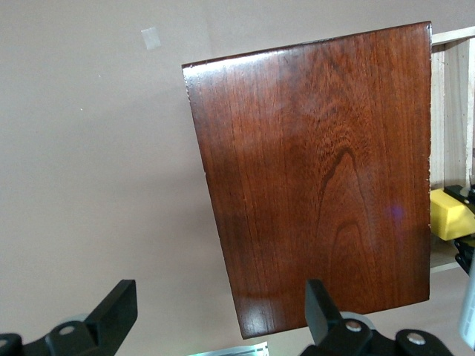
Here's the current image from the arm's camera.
* **range to the yellow block @ 453,220:** 37.5 cm.
* **sideways offset of the yellow block @ 453,220 from fingertips:** Right 29.0 cm.
